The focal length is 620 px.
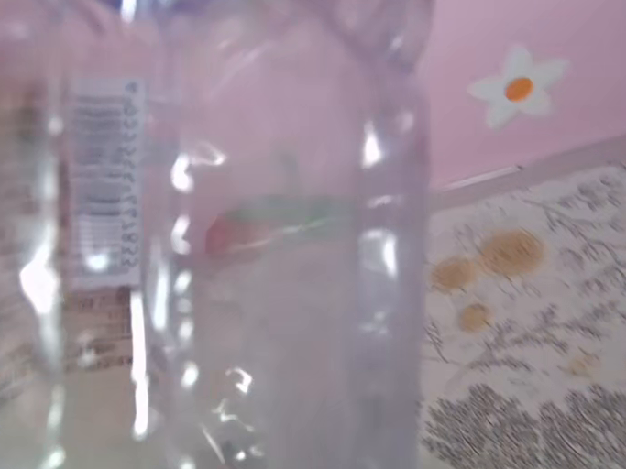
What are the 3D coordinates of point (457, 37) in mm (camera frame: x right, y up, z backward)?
(93, 128, -470)

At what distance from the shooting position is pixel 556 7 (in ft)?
1.519

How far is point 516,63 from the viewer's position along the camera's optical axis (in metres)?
0.487

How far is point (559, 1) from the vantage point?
45.9 cm

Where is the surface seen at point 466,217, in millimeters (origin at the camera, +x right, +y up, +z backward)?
(109, 11, -510)

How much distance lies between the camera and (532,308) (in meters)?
0.445

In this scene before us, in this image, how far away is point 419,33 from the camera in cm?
46.4

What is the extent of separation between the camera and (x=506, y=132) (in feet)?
1.729

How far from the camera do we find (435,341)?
451 mm

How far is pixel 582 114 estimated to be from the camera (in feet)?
1.705
